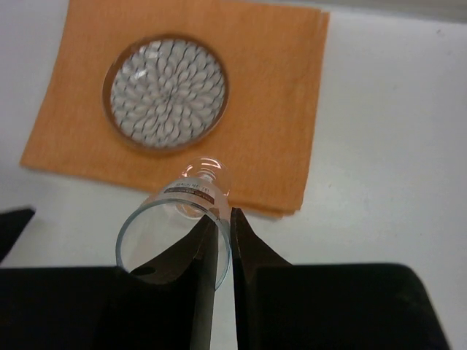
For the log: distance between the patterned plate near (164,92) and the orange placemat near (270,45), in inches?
approximately 7.8 inches

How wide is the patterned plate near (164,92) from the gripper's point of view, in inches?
approximately 7.8 inches

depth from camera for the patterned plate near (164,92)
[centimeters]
approximately 47.9 centimeters

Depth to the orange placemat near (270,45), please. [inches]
approximately 19.4 inches

